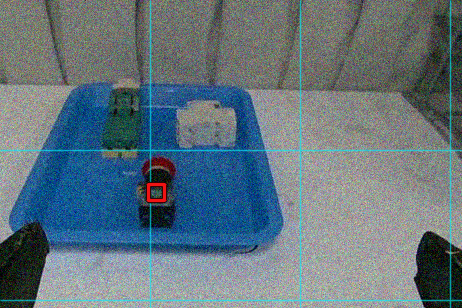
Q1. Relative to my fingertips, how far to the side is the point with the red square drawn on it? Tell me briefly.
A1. Probably 3.4 centimetres left.

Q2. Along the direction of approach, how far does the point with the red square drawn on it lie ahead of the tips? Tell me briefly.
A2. About 29.4 centimetres.

